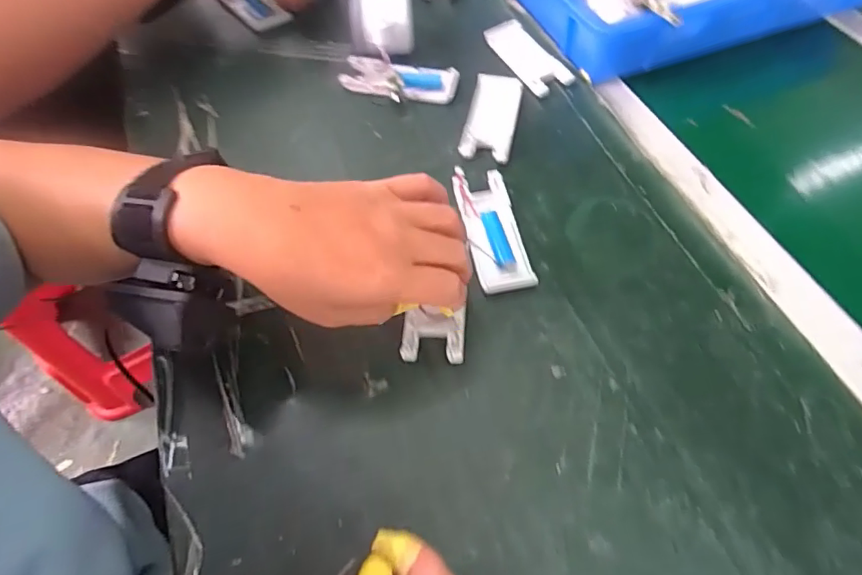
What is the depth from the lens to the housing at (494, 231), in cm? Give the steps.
Opposite edges: (459, 167), (502, 293)
Physical size across the line of sight ≈ 10.3 cm
Size in the image = sqrt((502 - 459)^2 + (293 - 167)^2) = 133 px
Focal length ≈ 520 px
Depth = focal length * physical size / size in the image = 520 * 10.3 / 133 = 40.3 cm
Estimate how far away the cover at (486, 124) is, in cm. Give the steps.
Opposite edges: (490, 74), (471, 158)
Physical size across the line of sight ≈ 7.9 cm
Size in the image = sqrt((490 - 471)^2 + (158 - 74)^2) = 86 px
Depth = focal length * physical size / size in the image = 520 * 7.9 / 86 = 47.8 cm
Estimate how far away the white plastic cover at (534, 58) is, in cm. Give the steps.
Opposite edges: (504, 21), (564, 85)
Physical size across the line of sight ≈ 8.9 cm
Size in the image = sqrt((564 - 504)^2 + (85 - 21)^2) = 88 px
Depth = focal length * physical size / size in the image = 520 * 8.9 / 88 = 52.6 cm
